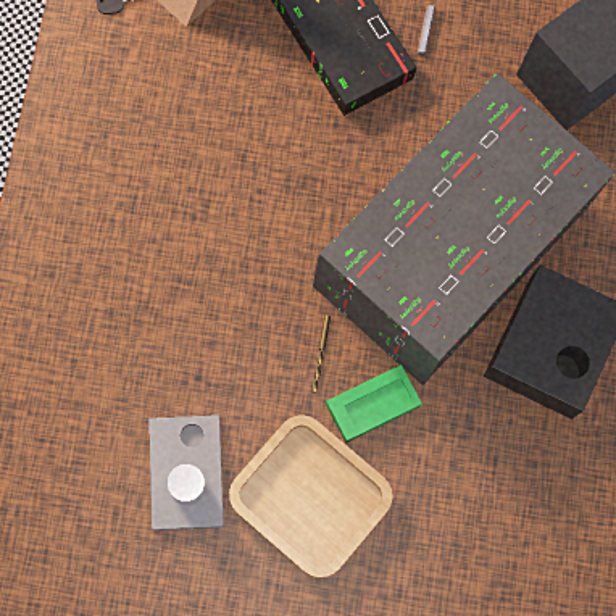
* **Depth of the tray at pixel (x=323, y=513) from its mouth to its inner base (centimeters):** 1
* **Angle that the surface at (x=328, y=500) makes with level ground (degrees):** 0
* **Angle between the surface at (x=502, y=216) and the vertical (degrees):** 90
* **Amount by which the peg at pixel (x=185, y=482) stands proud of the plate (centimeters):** 3
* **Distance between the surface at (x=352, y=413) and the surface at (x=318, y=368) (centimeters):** 5
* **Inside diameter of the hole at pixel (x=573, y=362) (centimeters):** 3
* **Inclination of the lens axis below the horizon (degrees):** 74
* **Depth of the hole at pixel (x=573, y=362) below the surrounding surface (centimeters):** 3
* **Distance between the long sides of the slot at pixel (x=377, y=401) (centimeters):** 2
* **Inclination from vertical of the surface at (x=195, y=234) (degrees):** 90
